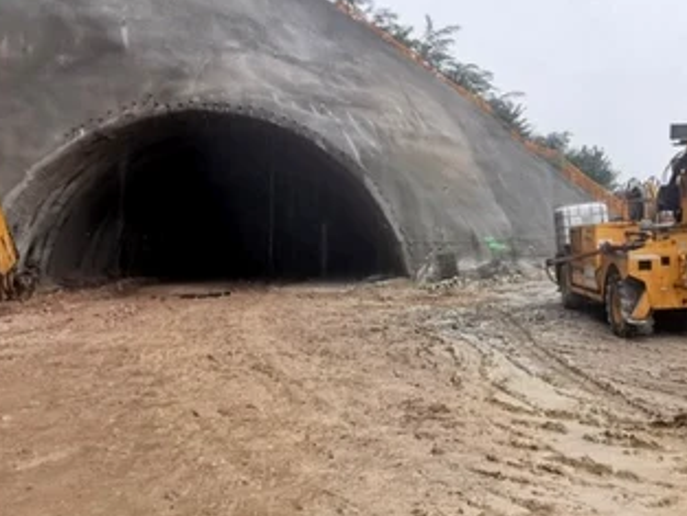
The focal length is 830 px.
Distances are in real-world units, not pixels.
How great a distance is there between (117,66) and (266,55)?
3518 mm

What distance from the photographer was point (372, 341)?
9863 mm

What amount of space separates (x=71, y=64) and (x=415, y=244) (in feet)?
26.9

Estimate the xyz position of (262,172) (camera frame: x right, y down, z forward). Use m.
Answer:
(-2.21, -2.33, 23.20)

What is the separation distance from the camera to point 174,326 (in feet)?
38.0

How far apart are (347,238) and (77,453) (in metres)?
17.1

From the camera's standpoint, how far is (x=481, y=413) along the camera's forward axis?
6172 millimetres

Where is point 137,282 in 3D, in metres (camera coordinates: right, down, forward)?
(-5.21, 0.64, 21.42)

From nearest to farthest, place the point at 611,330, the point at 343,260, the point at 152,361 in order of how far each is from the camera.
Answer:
the point at 152,361
the point at 611,330
the point at 343,260

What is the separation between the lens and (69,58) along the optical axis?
1807 centimetres

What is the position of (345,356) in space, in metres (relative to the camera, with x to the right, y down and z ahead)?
(0.03, 1.06, 8.81)

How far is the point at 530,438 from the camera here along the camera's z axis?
548 cm

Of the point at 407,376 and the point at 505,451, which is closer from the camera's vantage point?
the point at 505,451

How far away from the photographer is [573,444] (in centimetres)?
531

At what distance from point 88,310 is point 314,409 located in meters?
8.34

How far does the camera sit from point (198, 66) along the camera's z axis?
18.5 meters

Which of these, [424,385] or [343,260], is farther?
[343,260]

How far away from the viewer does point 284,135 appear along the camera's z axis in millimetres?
18073

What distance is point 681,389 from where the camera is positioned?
697cm

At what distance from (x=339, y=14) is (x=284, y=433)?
19.6m

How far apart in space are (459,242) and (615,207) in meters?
7.49

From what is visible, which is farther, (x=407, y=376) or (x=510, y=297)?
(x=510, y=297)

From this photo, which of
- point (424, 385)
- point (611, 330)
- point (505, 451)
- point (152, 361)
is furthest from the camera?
point (611, 330)
